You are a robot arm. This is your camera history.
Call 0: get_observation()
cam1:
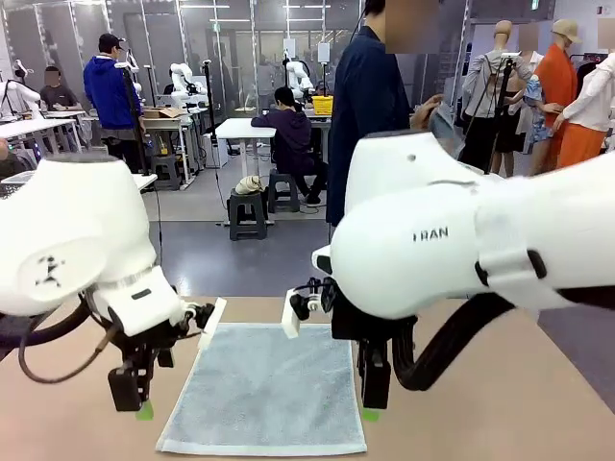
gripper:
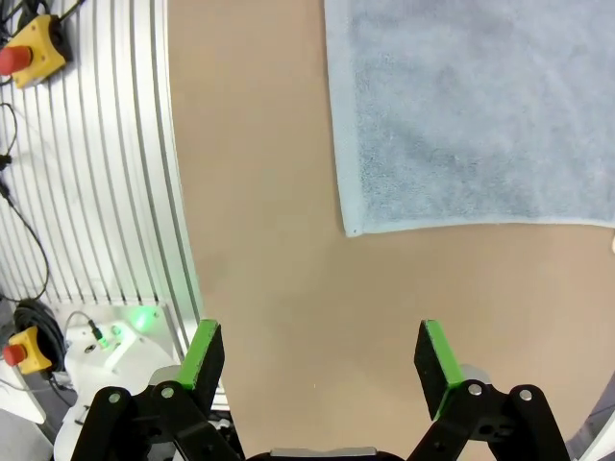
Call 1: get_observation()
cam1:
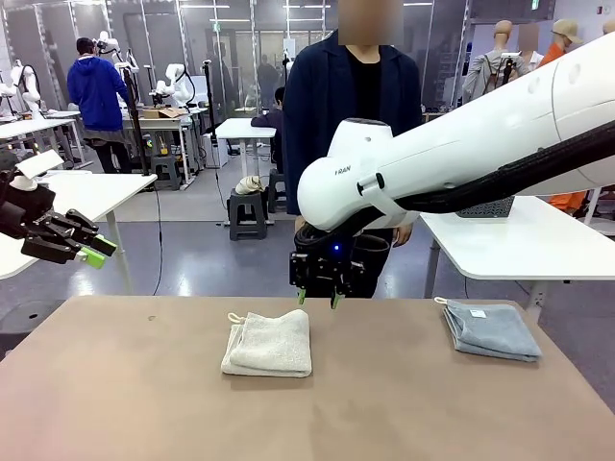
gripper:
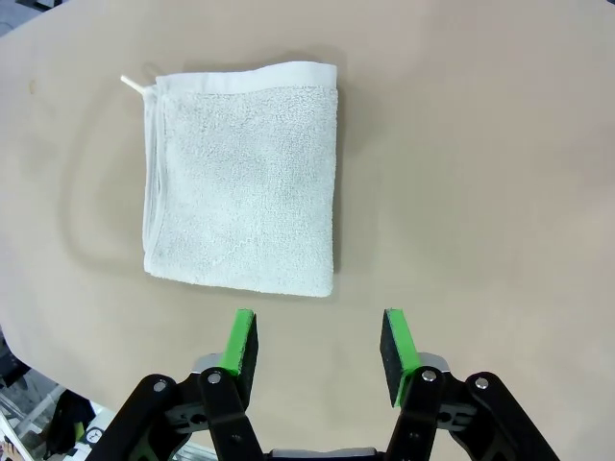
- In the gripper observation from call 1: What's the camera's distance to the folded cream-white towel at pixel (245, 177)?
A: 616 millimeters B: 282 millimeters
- B
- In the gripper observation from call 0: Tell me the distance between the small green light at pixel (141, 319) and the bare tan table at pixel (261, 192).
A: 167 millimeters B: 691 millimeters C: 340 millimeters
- C
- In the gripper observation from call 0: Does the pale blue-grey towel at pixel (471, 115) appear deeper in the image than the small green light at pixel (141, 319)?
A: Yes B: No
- B
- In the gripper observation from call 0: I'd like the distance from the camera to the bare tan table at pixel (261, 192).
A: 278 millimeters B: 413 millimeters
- A
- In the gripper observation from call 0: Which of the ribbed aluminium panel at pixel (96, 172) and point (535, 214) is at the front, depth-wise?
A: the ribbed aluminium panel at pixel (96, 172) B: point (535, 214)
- B
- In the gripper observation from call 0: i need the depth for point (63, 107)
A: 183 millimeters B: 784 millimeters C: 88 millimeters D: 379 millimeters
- D
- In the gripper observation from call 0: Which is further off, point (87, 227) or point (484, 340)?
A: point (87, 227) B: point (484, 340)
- A
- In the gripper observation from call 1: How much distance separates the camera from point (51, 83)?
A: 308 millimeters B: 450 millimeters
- A
